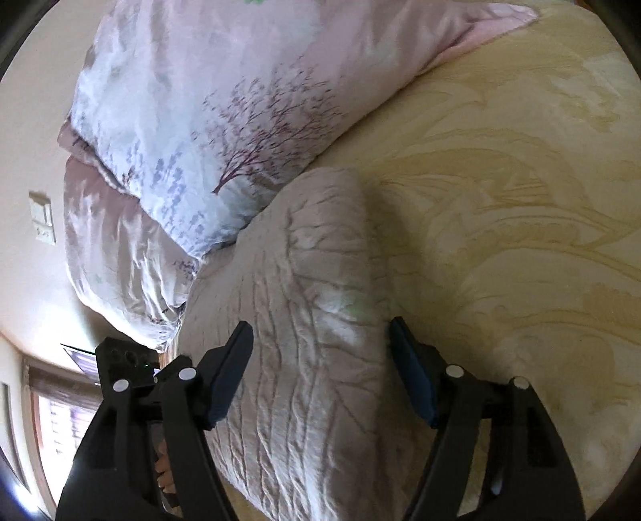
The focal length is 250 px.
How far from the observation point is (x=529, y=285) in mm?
77

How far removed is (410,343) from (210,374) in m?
0.079

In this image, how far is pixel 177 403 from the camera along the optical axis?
2.30 inches

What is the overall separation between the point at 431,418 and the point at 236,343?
8.2cm

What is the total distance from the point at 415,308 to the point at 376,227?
5.6cm

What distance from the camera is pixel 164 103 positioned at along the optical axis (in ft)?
0.484

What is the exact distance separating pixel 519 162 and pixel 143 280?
520 millimetres

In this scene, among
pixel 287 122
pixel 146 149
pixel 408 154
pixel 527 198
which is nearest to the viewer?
pixel 527 198

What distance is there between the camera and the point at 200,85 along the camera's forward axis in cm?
13.6

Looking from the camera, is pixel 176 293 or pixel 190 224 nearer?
pixel 190 224

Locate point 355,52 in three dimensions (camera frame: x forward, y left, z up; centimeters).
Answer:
(12.0, -2.3, 14.0)

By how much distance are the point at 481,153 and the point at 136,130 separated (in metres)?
0.296

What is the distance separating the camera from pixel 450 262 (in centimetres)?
10.8

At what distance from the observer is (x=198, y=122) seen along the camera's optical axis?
0.161 meters

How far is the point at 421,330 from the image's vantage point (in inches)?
4.36

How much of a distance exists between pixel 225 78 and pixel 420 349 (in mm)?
206

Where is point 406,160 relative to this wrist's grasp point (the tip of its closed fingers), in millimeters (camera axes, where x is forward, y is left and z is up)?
(12, -54, 101)

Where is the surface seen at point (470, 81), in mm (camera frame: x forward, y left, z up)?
(110, -103, 123)

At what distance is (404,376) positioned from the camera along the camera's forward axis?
0.090 metres

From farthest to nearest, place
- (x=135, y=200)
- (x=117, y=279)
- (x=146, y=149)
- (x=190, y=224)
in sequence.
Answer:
(x=117, y=279) → (x=135, y=200) → (x=190, y=224) → (x=146, y=149)

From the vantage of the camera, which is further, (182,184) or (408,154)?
(182,184)

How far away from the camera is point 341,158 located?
0.188 metres

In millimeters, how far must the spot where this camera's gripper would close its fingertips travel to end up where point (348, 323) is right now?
29

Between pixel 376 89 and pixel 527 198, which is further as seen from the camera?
pixel 376 89

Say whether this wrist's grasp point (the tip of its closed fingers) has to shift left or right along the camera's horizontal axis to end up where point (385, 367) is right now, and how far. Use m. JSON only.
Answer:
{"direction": "right", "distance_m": 0.027}

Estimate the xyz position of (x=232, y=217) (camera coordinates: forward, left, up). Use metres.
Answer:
(0.240, 0.091, 0.045)

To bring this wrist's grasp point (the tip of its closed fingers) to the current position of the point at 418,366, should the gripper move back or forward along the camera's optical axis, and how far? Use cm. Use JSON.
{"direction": "back", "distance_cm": 4.9}
